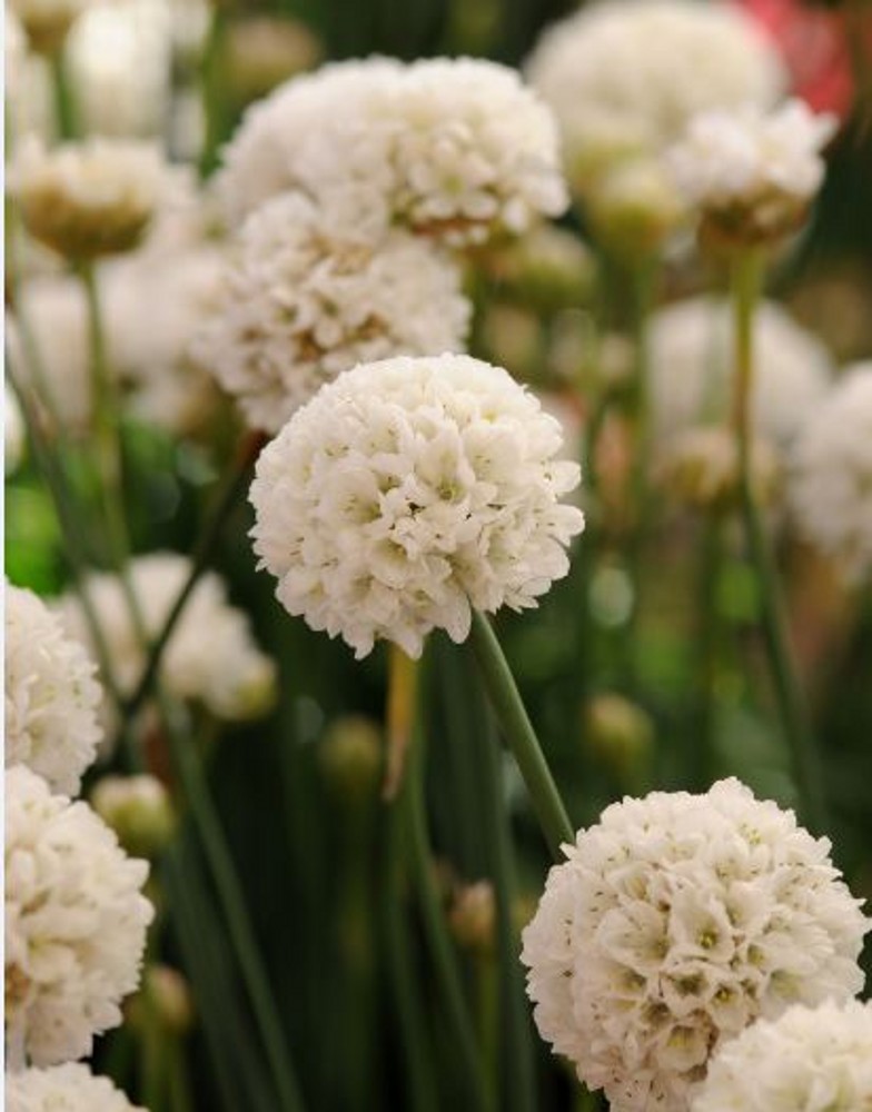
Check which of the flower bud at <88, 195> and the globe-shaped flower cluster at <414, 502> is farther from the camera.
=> The flower bud.
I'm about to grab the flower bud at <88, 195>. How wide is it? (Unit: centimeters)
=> 1.8 cm.
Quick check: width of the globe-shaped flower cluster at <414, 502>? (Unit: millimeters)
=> 29 mm.
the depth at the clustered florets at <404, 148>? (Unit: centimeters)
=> 37.5 cm.
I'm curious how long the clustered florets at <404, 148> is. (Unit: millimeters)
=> 36 mm.
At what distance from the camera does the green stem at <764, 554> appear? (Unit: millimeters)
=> 401 mm.
